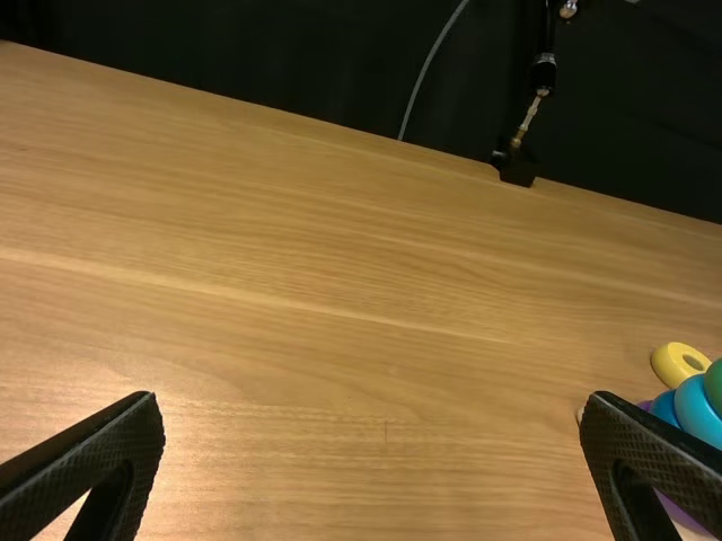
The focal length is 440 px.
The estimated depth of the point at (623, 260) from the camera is 0.50 m.
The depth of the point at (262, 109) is 0.56 m.
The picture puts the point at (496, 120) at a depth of 0.66 m.
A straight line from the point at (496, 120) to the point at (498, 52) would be 0.09 m long.
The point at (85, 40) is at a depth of 0.59 m.
